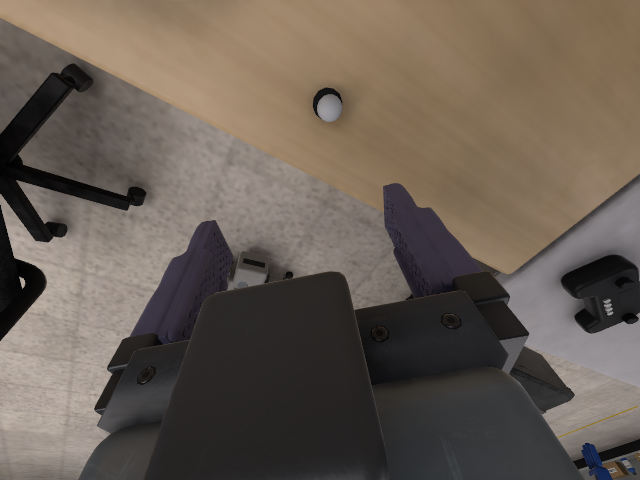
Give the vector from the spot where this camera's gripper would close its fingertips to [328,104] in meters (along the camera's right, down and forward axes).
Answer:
(0.016, -0.087, 0.035)

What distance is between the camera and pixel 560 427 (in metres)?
3.075

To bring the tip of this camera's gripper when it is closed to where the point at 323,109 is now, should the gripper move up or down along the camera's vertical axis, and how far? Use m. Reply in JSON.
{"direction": "up", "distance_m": 0.085}

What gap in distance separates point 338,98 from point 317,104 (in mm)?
22

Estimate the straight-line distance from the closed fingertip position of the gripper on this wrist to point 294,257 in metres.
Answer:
1.096

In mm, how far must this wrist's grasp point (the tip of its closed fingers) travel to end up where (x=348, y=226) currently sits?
1017

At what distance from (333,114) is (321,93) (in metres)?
0.026

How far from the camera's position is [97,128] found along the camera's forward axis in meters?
0.858

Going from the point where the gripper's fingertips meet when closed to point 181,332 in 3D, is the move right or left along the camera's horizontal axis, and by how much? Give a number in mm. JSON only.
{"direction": "left", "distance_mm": 40}

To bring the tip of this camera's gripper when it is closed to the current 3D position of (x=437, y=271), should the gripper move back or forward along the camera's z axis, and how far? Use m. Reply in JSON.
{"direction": "back", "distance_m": 0.065}

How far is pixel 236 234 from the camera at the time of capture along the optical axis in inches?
44.98

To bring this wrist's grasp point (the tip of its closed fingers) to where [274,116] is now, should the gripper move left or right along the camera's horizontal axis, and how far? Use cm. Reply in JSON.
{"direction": "left", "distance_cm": 2.7}

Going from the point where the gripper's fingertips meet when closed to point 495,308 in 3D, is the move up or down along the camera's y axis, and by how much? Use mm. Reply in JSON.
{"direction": "down", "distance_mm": 30}

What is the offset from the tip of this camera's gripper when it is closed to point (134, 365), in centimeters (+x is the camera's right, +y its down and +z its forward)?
(-4.0, 4.4, -8.5)

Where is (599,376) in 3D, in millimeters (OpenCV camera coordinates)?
(2419, 1181, 2318)

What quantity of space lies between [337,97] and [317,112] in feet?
0.079

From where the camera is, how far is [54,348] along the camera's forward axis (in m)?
1.497

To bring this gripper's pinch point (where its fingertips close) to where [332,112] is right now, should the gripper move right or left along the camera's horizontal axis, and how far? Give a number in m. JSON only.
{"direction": "right", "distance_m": 0.019}

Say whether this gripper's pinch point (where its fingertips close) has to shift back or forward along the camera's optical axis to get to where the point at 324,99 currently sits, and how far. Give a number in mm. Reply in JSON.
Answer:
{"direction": "forward", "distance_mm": 36}

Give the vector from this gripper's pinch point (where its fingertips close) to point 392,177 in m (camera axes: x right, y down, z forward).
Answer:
(0.080, -0.050, 0.100)
